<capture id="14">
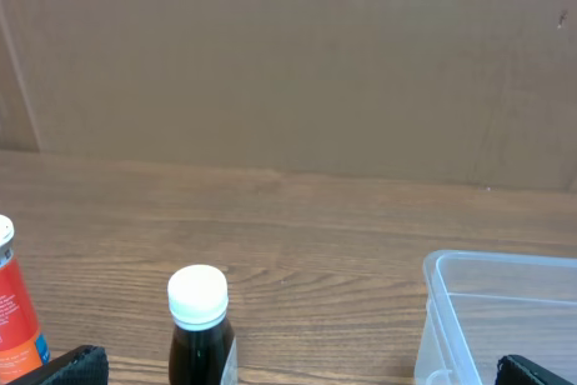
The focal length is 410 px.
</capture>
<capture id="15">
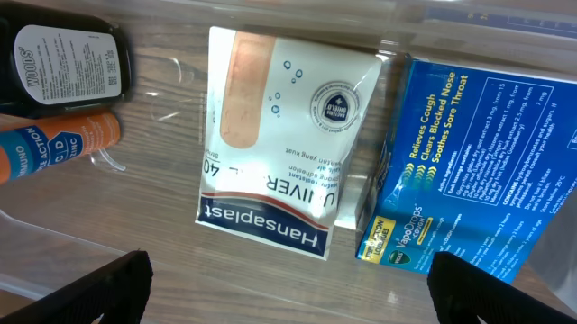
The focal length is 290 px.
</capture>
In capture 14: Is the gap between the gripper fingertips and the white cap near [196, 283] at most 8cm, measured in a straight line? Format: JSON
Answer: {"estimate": false}
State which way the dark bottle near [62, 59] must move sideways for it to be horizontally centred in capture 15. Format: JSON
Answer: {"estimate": "right"}
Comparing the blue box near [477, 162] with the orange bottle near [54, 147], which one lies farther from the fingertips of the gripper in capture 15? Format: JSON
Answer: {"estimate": "orange bottle"}
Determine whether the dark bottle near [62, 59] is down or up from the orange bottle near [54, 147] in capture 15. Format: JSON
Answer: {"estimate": "up"}
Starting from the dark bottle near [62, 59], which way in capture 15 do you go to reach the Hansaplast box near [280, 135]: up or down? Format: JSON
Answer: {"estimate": "down"}
